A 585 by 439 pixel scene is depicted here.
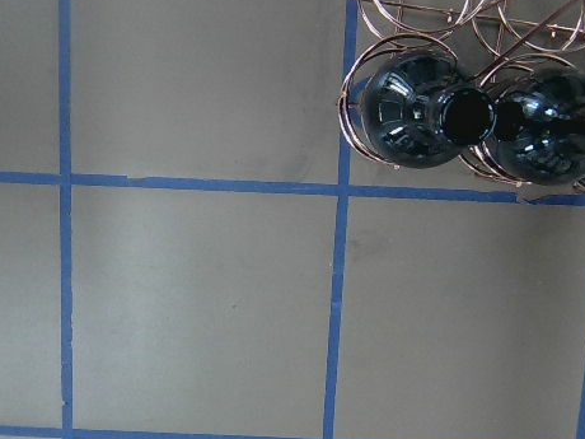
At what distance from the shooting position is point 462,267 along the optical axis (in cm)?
52.8

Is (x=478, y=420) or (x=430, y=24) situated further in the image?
(x=478, y=420)

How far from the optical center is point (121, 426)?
0.55 metres

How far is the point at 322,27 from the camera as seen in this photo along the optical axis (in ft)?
1.66

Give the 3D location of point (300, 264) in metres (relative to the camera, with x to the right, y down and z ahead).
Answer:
(0.007, 0.040, 0.530)

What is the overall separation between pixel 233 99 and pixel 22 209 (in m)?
0.21

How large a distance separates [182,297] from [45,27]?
259mm

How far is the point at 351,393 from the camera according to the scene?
54.2 cm

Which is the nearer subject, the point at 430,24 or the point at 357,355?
the point at 430,24

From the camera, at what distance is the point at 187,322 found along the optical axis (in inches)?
21.14

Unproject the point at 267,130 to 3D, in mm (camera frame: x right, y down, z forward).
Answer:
(-21, -77, 517)

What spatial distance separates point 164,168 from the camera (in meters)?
0.52

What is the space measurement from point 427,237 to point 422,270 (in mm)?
30

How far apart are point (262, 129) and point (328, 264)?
132mm

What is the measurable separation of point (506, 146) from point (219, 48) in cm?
26.3

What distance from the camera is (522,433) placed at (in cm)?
54.4

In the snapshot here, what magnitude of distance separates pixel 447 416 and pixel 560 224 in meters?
0.20

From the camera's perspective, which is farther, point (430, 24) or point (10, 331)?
point (10, 331)

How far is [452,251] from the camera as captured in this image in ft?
1.73

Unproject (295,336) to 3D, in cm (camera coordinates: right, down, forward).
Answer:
(0.3, 10.7, 53.7)

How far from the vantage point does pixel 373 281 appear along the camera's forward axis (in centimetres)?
53.1
